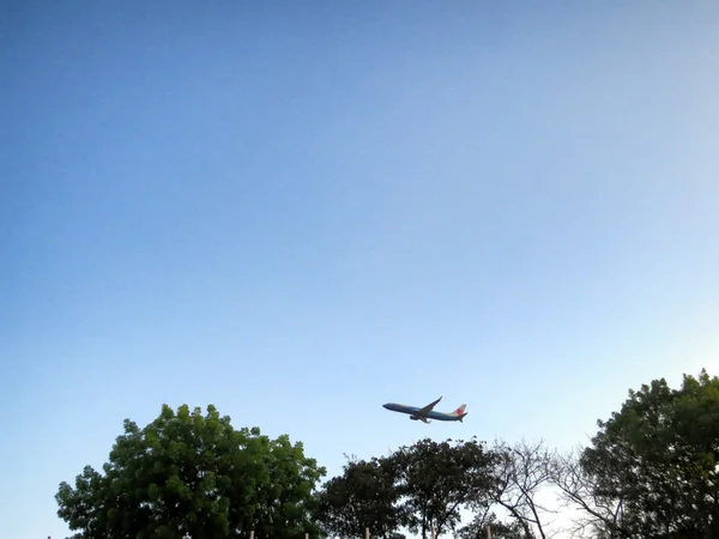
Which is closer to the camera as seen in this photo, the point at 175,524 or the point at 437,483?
the point at 175,524

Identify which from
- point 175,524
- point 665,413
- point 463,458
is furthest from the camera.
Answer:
point 463,458

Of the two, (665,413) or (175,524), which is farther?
(665,413)

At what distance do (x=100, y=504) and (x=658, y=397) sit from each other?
2672 cm

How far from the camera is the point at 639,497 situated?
24.7m

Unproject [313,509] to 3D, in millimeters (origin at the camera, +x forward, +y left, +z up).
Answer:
(25766, 2113, -11003)

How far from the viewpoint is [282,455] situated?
2603 centimetres

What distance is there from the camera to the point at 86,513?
78.2 feet

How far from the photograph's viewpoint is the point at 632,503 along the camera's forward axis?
24.9 metres

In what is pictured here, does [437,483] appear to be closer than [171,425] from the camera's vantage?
No

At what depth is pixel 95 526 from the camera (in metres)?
23.3

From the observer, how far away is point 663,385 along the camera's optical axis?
28766 mm

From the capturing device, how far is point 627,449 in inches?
1078

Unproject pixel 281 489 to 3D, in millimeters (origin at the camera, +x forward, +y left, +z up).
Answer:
(24688, 3444, -9649)

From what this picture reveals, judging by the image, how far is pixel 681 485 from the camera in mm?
24578

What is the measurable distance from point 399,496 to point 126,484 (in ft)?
48.7

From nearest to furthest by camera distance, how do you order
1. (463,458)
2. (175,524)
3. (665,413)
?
(175,524), (665,413), (463,458)

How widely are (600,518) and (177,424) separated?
60.6ft

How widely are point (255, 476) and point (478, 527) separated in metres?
13.3

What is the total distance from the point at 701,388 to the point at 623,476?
564 cm

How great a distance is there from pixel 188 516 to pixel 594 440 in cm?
2121

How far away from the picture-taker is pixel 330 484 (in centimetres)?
3219

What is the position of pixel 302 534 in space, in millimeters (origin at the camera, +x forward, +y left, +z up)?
(24531, 2482, -11573)
